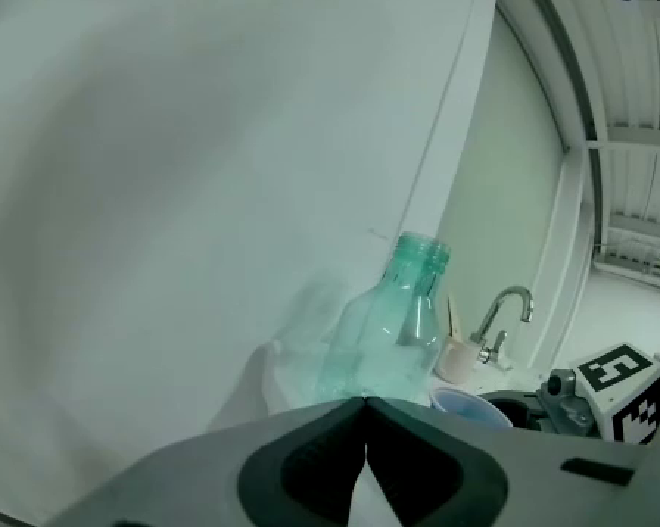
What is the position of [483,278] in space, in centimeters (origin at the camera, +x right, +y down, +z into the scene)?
(63.5, 5.3, 78.6)

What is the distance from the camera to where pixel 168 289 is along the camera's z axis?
245 mm

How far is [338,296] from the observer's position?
0.34 meters

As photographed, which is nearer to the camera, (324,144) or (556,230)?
(324,144)

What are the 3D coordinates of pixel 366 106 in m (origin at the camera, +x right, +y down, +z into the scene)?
(0.048, -0.243, 0.307)

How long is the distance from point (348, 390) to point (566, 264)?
1971 mm

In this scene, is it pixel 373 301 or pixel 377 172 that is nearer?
pixel 373 301

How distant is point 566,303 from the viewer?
5.098 feet

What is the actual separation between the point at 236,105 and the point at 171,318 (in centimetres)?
27.1

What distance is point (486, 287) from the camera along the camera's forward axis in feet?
2.67

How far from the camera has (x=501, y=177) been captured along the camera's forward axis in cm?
73.3

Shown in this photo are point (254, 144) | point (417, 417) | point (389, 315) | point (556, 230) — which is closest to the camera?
point (417, 417)

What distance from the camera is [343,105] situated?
0.963 ft

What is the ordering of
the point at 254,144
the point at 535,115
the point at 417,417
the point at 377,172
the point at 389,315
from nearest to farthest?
the point at 417,417 < the point at 389,315 < the point at 254,144 < the point at 377,172 < the point at 535,115

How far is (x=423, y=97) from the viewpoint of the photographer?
344 mm

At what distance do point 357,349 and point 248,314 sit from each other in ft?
0.51

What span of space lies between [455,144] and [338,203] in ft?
1.00

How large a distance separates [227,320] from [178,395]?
0.14m

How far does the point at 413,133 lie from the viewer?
1.143 feet

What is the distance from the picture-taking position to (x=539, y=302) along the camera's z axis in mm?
1215

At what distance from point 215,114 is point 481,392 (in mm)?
737

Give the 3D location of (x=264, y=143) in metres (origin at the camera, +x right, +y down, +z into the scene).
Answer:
(-0.084, -0.150, 0.264)

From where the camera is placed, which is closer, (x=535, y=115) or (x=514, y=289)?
(x=514, y=289)
